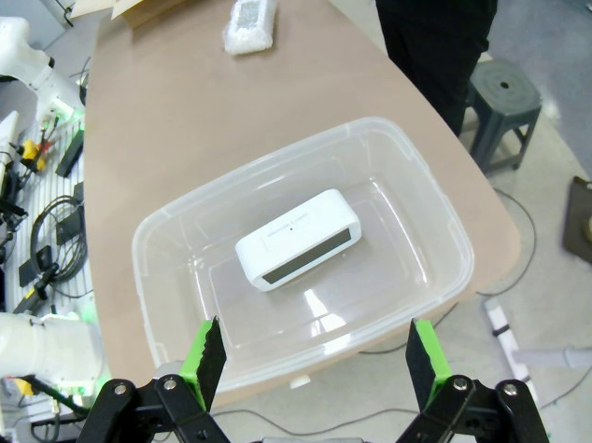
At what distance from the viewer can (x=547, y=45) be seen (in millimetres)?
1537

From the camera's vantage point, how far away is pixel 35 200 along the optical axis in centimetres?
80.6

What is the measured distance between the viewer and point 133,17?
28.40 inches

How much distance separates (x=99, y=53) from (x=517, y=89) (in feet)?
4.518

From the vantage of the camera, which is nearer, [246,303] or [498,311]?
[246,303]

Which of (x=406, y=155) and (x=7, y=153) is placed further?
(x=7, y=153)

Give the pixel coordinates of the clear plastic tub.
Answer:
(146, 230)

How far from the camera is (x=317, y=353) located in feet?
0.905

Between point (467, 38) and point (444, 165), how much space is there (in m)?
0.354

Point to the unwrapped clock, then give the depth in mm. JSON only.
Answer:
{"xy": [298, 239], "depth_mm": 351}

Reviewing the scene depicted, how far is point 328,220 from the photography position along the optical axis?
35.1 centimetres

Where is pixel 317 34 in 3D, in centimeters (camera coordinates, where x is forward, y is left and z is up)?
(57.0, -3.9, 35.0)

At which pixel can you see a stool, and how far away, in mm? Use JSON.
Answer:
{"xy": [506, 96], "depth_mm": 982}

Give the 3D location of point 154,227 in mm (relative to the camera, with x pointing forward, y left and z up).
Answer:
(368, 163, -6)

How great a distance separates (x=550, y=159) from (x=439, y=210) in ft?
4.822

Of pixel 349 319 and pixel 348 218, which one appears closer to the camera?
pixel 348 218

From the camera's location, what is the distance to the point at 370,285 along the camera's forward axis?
388 mm

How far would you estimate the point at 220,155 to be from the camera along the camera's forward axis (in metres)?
0.506

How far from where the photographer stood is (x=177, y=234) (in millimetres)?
402

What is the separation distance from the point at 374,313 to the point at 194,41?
0.652 meters
